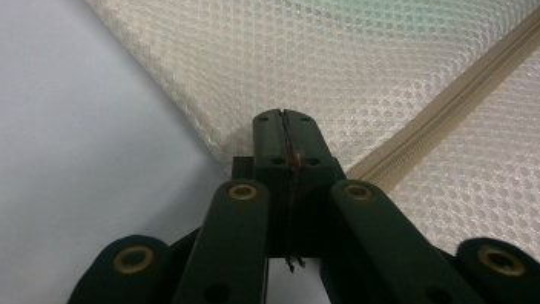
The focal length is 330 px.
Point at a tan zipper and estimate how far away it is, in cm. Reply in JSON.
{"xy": [384, 168], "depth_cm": 10.1}
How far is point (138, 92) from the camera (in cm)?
12.0
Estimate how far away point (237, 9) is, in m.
0.135
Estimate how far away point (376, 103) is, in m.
0.109
